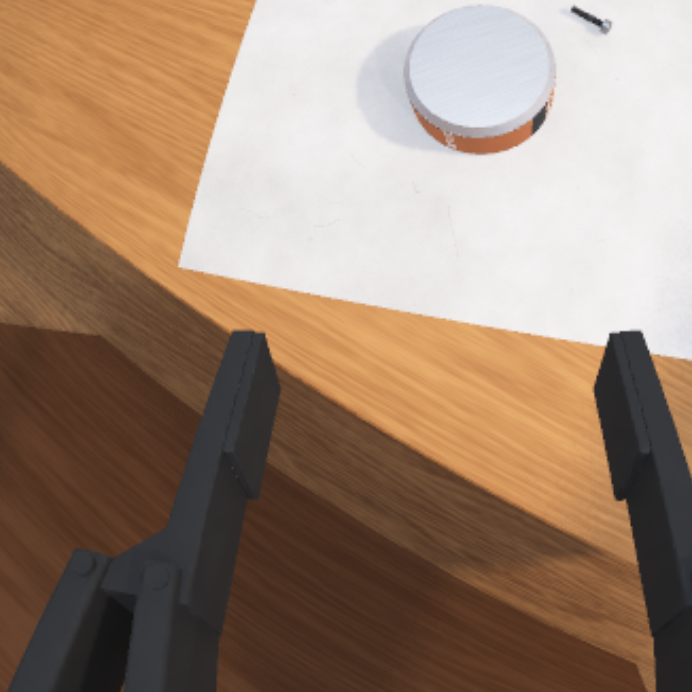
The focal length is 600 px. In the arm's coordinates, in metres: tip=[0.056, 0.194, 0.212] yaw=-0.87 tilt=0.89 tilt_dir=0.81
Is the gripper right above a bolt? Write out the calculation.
Bolt: at (593, 20)
Spot straight below the gripper: (481, 366)
Error right in the picture ≈ 0.073 m
Error up in the picture ≈ 0.206 m
Picture right, in the arm's axes = (cos(yaw), sin(yaw)) = (cos(-0.87), sin(-0.87)) = (0.645, -0.764)
Picture up, in the arm's axes = (-sin(yaw), cos(yaw)) = (0.764, 0.645)
Move = error right × picture right + error up × picture up = 0.073 × (0.645, -0.764) + 0.206 × (0.764, 0.645) = (0.204, 0.077) m
New position = tip + move = (0.056, 0.194) + (0.204, 0.077) = (0.260, 0.271) m
Length of the move = √(0.204² + 0.077²) = 0.218 m
Lined up (within 0.02 m)? 0.218 ≥ 0.02, so no
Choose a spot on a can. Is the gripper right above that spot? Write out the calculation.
Can: at (480, 79)
Spot straight below the gripper: (481, 366)
Error right in the picture ≈ 0.003 m
Error up in the picture ≈ 0.151 m
Picture right, in the arm's axes = (cos(yaw), sin(yaw)) = (cos(-0.87), sin(-0.87)) = (0.645, -0.764)
Picture up, in the arm's axes = (-sin(yaw), cos(yaw)) = (0.764, 0.645)
Move = error right × picture right + error up × picture up = 0.003 × (0.645, -0.764) + 0.151 × (0.764, 0.645) = (0.117, 0.095) m
New position = tip + move = (0.056, 0.194) + (0.117, 0.095) = (0.173, 0.289) m
Length of the move = √(0.117² + 0.095²) = 0.151 m
Lined up (within 0.02 m)? 0.151 ≥ 0.02, so no
